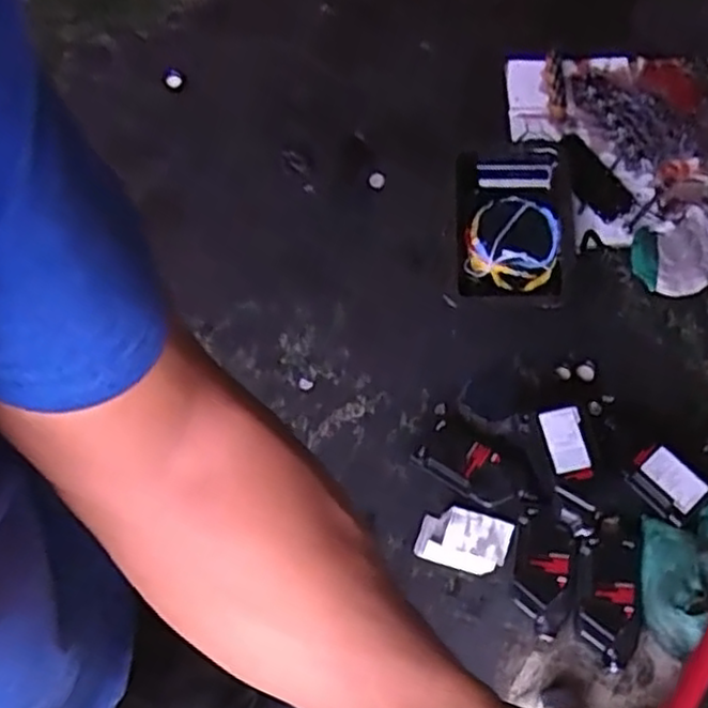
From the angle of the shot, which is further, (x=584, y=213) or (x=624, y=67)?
(x=624, y=67)

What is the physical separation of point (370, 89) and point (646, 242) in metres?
0.786

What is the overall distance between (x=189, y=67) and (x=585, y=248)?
956 mm

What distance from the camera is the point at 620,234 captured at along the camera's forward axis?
1.559 metres

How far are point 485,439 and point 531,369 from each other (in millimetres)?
198

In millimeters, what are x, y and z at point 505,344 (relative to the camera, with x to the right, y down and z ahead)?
(305, -16, 1495)

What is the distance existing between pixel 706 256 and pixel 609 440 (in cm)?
47.3

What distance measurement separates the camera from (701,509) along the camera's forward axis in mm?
1246

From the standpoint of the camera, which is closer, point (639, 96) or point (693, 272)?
point (693, 272)

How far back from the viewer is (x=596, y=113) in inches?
68.10

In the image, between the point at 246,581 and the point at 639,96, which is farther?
the point at 639,96

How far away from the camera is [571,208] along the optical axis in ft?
5.240

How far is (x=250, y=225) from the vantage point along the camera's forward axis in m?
1.666

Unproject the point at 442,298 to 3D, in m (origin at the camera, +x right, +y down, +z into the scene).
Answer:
(0.179, -0.102, 1.508)

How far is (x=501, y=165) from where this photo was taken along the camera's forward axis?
5.392 feet

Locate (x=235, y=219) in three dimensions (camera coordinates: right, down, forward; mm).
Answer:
(-227, -259, 1665)

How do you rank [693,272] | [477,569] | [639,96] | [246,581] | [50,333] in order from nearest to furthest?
[50,333], [246,581], [477,569], [693,272], [639,96]

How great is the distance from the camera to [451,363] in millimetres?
1499

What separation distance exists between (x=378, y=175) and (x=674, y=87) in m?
0.720

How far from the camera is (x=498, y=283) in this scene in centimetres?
154.0

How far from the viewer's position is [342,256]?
1648 mm

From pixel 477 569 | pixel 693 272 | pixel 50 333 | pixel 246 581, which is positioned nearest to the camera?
pixel 50 333

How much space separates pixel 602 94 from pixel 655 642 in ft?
3.943
